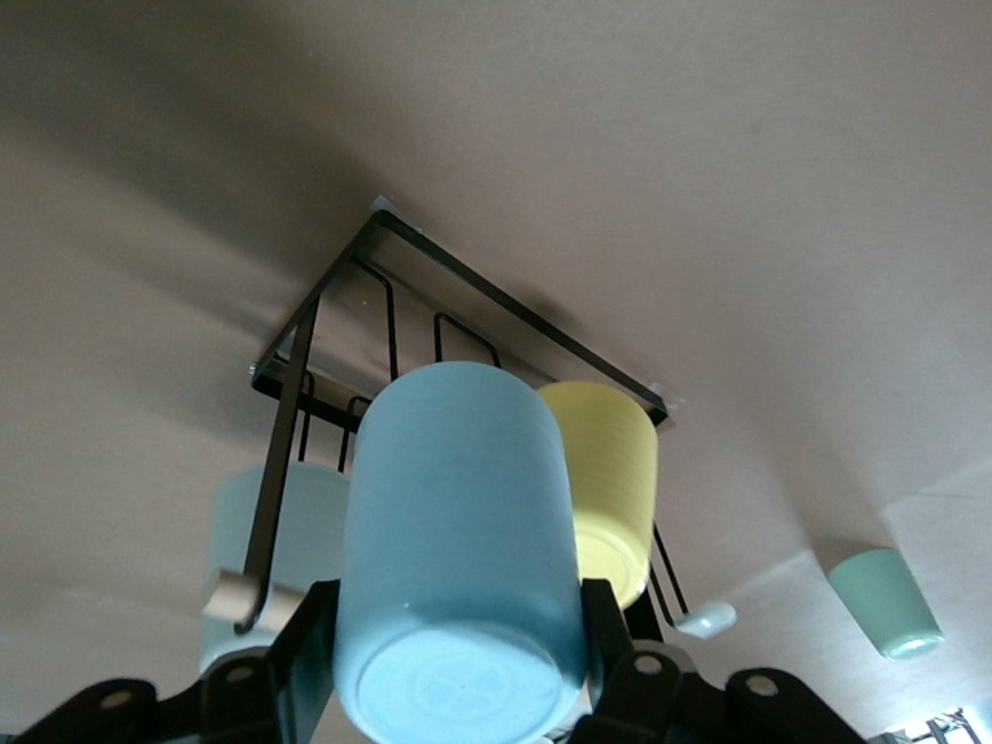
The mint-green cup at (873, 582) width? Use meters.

0.061 m.

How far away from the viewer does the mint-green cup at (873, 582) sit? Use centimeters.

56.3 cm.

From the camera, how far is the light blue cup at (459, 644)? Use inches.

5.0 in.

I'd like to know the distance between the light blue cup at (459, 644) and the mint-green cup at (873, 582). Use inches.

23.0 in.

